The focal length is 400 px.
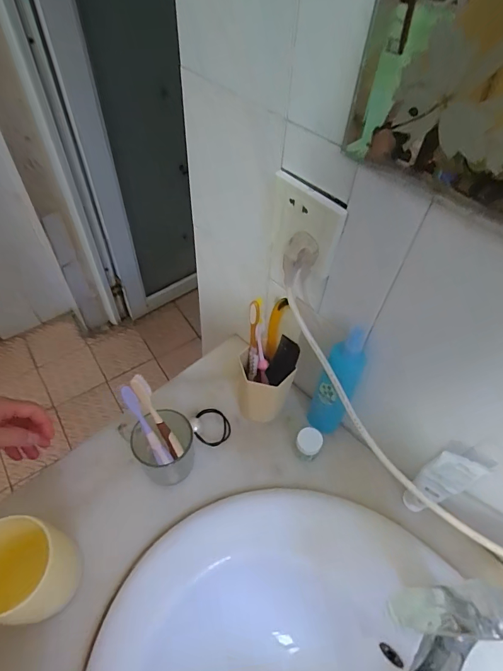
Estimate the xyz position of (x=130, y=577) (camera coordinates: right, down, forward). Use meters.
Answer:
(-0.141, 0.282, 0.470)

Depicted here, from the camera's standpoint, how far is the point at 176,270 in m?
1.721

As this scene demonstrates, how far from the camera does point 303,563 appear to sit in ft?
1.611

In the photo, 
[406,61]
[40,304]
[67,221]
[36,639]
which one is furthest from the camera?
[40,304]

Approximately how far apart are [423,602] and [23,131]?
124.3cm

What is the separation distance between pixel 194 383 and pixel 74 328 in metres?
1.210

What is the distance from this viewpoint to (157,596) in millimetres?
465

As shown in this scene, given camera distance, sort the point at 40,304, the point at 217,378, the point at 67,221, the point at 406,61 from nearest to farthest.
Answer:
the point at 406,61
the point at 217,378
the point at 67,221
the point at 40,304

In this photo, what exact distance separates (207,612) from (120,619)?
3.84 inches

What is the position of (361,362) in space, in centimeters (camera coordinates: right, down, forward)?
(12.9, 3.1, 47.2)

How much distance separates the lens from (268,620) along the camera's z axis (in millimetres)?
481

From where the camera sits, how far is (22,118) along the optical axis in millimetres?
1014

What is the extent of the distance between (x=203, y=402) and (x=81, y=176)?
3.179 feet

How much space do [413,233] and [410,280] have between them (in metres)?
0.052

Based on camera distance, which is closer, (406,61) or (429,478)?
(406,61)

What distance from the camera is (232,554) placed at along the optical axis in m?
0.489

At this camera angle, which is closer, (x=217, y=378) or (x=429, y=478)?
(x=429, y=478)

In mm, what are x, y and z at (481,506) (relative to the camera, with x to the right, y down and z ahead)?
(259, 192, 454)

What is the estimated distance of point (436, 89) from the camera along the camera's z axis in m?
0.271

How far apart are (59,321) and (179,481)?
132.4 centimetres

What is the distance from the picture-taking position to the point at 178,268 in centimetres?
171.0

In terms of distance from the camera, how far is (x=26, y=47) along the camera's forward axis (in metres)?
0.888

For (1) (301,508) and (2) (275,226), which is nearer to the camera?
(2) (275,226)
